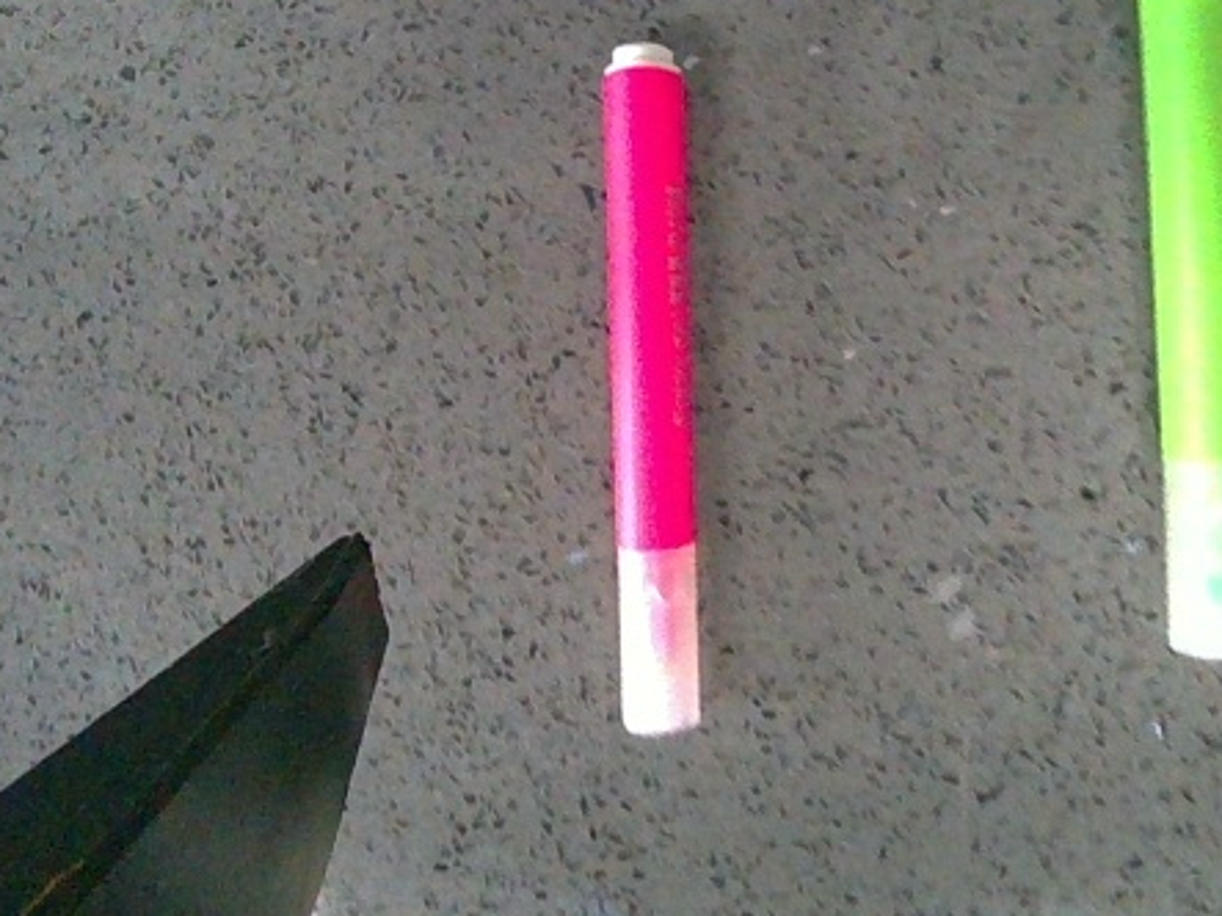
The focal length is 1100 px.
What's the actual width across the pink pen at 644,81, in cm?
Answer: roughly 1.5 cm
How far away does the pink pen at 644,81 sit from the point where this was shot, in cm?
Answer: About 20.8 cm.
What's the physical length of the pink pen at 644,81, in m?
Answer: Around 0.130 m long.
